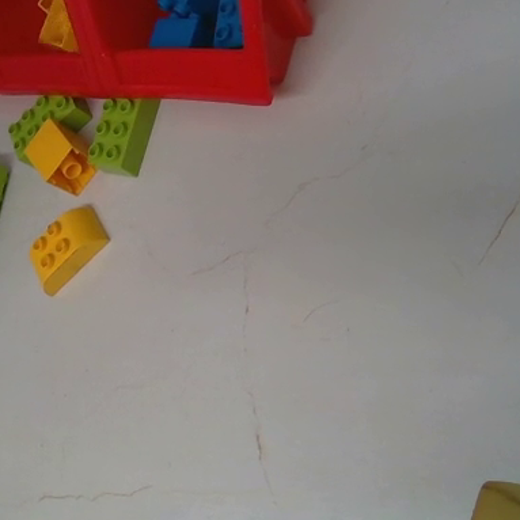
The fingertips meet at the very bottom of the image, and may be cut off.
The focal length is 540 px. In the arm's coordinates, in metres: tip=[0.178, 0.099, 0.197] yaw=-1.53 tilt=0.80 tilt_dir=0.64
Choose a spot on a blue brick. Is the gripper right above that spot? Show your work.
Blue brick: pixel (193, 30)
Where the gripper would land: (402, 444)
Error right in the image ≈ -0.099 m
Error up in the image ≈ 0.236 m
Image right, in the arm's axes = (cos(yaw), sin(yaw)) = (cos(-1.53), sin(-1.53)) = (0.041, -0.999)
Image up, in the arm's axes = (-sin(yaw), cos(yaw)) = (0.999, 0.041)
Move = error right · image right + error up · image up = -0.099 · (0.041, -0.999) + 0.236 · (0.999, 0.041) = (0.232, 0.109) m
New position = tip + move = (0.178, 0.099) + (0.232, 0.109) = (0.410, 0.208) m
Distance to move = √(0.232² + 0.109²) = 0.256 m
Lined up (within 0.02 m)? 0.256 ≥ 0.02, so no
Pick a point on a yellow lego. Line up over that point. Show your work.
Yellow lego: pixel (72, 239)
Where the gripper would land: (402, 444)
Error right in the image ≈ -0.202 m
Error up in the image ≈ 0.127 m
Image right, in the arm's axes = (cos(yaw), sin(yaw)) = (cos(-1.53), sin(-1.53)) = (0.041, -0.999)
Image up, in the arm's axes = (-sin(yaw), cos(yaw)) = (0.999, 0.041)
Move = error right · image right + error up · image up = -0.202 · (0.041, -0.999) + 0.127 · (0.999, 0.041) = (0.119, 0.207) m
New position = tip + move = (0.178, 0.099) + (0.119, 0.207) = (0.297, 0.306) m
Distance to move = √(0.119² + 0.207²) = 0.239 m
Lined up before moving (within 0.02 m)? 0.239 ≥ 0.02, so no
